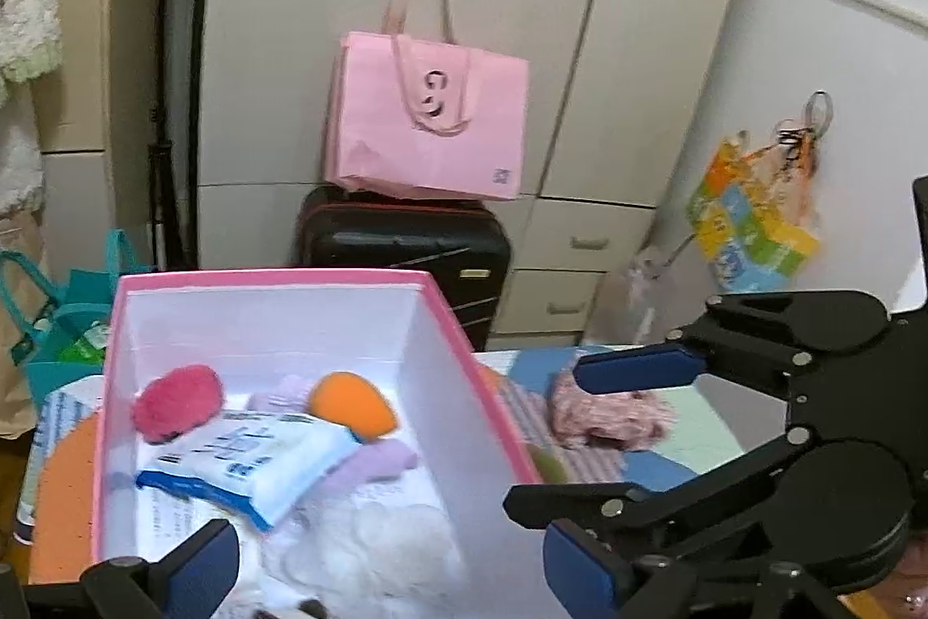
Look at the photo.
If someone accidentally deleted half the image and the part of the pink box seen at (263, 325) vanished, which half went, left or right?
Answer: Left.
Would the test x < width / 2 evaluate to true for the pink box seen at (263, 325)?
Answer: Yes.
